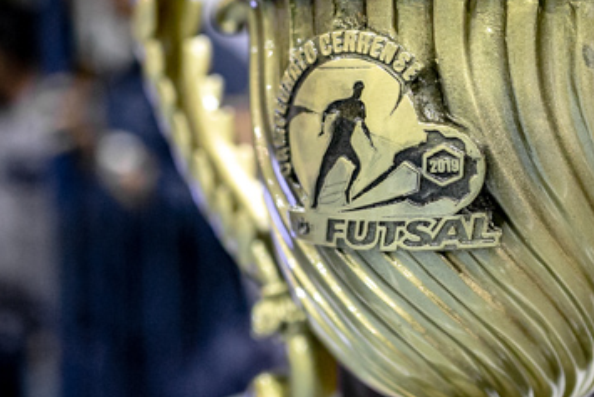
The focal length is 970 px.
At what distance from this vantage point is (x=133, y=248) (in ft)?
7.31

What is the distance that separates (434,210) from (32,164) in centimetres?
206

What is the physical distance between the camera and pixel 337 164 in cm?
36

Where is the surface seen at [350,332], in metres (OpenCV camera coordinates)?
(0.02, 0.05, 0.40)

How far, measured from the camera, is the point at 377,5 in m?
0.35

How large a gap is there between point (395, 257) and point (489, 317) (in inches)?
1.7

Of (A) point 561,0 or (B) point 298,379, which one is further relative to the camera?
(B) point 298,379

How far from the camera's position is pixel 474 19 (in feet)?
1.10

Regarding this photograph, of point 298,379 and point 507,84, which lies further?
point 298,379

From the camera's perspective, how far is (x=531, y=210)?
344 millimetres

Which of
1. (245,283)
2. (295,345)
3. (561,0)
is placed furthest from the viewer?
(245,283)

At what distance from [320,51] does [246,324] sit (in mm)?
1606

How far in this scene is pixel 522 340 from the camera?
0.37 m

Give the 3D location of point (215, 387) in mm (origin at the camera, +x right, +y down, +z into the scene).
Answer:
(-157, 372, 1982)

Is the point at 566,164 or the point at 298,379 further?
the point at 298,379

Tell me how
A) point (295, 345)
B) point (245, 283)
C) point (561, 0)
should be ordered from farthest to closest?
point (245, 283) > point (295, 345) > point (561, 0)

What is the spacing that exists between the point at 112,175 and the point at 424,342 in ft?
5.60

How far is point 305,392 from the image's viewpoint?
47cm

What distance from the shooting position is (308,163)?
0.37 meters

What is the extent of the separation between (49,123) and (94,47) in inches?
35.4

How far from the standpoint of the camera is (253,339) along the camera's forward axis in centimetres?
190

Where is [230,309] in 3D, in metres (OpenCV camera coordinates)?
(-0.13, 0.22, 1.99)

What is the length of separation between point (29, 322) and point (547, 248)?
220 centimetres
